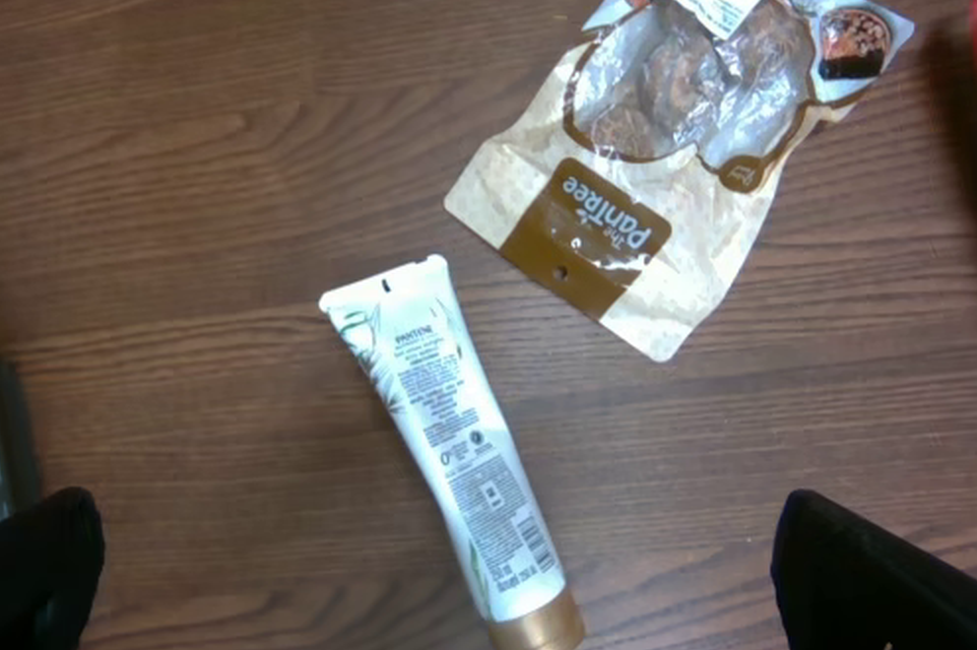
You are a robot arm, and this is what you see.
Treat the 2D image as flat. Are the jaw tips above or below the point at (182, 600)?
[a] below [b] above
b

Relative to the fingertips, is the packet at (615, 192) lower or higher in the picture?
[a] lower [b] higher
b

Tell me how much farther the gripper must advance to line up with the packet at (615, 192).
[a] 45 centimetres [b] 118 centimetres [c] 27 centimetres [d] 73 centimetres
c

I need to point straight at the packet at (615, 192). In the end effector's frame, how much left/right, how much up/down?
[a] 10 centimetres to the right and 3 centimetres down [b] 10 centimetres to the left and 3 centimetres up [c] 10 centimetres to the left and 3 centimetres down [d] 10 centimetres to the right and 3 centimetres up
a

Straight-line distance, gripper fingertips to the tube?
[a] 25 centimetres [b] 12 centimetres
a

